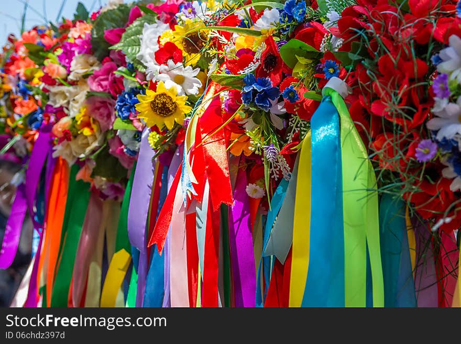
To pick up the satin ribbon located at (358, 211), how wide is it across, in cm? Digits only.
3.1

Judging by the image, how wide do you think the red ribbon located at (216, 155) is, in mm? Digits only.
24

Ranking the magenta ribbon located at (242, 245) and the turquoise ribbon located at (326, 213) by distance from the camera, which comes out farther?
magenta ribbon

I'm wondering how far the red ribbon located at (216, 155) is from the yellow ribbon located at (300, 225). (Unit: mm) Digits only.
140

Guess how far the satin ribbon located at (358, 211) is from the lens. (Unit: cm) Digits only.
72.0

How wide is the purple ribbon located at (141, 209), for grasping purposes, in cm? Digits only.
2.4

